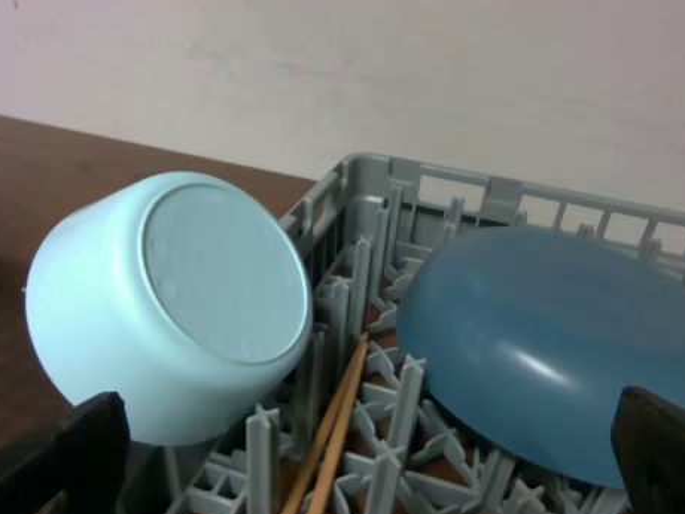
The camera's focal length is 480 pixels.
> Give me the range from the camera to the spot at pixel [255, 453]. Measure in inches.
From the viewpoint of this photo, the spot at pixel [255, 453] is 8.0 inches away.
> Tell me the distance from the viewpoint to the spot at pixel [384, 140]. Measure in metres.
The range from the camera to the spot at pixel [384, 140] is 0.601 metres.
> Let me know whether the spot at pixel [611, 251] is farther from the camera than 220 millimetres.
yes
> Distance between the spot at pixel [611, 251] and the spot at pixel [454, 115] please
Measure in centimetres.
A straight line from the spot at pixel [611, 251] to the spot at pixel [454, 115] would be 30.5 centimetres long.
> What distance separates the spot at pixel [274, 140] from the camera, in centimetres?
From the lens, the spot at pixel [274, 140] is about 65.0 centimetres away.
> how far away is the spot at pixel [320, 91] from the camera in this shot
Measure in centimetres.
The range from the camera to the spot at pixel [320, 91] is 60.1 centimetres.
